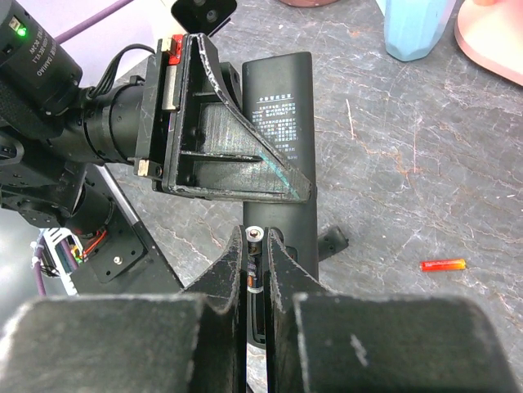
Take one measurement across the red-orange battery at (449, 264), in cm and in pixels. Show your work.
Real size ≈ 4.5 cm
Edges: (420, 266), (465, 264)
Size in pixels = √((465 - 420)² + (266 - 264)²) = 45 px
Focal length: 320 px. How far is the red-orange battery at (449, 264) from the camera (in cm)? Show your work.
Distance from the camera = focal length · real size / size in pixels = 320 · 4.5 / 45 = 32.0 cm
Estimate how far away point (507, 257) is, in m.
0.331
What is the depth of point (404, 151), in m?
0.405
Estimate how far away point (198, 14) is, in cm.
22.7
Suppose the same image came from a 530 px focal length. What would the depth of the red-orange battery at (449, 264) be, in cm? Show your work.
Distance from the camera = focal length · real size / size in pixels = 530 · 4.5 / 45 = 53.0 cm
